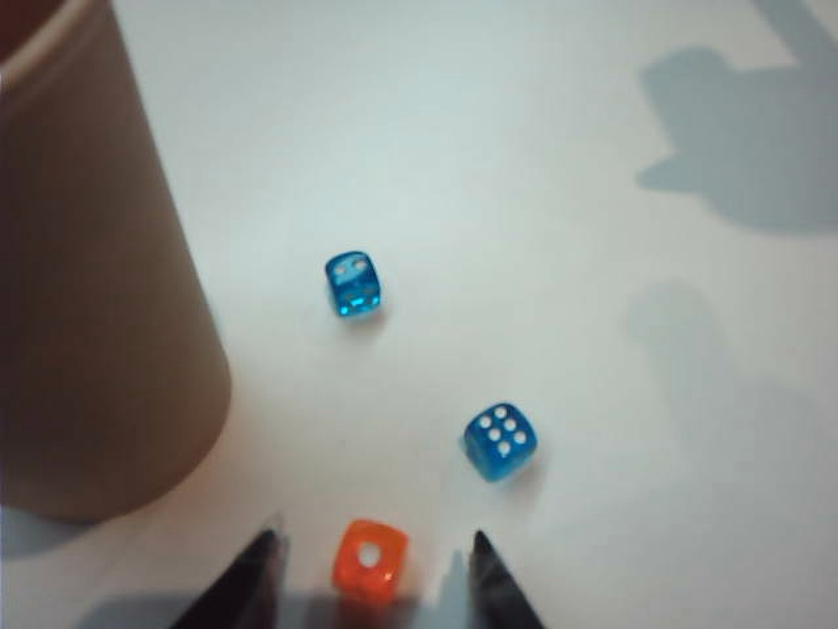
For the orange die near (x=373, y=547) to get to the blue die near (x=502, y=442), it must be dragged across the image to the right.
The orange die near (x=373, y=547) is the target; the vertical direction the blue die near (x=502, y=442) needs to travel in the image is down.
